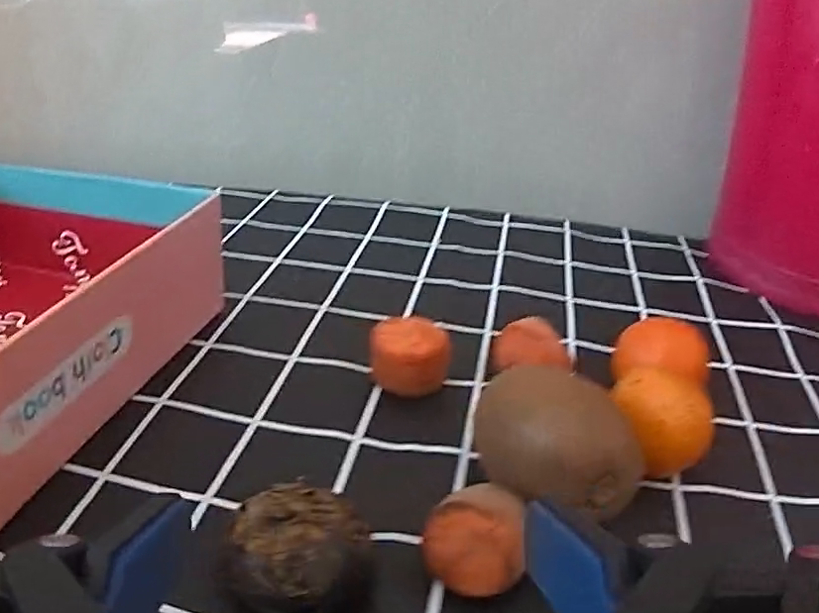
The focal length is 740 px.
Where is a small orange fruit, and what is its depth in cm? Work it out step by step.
Pixel: (476, 539)
Endpoints: (472, 485), (472, 598)
Size in pixels = 598 - 485 = 113 px
Real size ≈ 3.1 cm
Distance = focal length · real size / size in pixels = 740 · 3.1 / 113 = 20.3 cm
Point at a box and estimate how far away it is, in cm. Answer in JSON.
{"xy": [81, 344], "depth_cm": 23.6}
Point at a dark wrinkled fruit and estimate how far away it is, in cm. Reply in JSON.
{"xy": [296, 552], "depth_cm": 18.4}
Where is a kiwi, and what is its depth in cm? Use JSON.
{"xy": [557, 438], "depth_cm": 20.4}
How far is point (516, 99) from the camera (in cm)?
47.2
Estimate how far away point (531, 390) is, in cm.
21.8
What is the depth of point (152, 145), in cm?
54.7
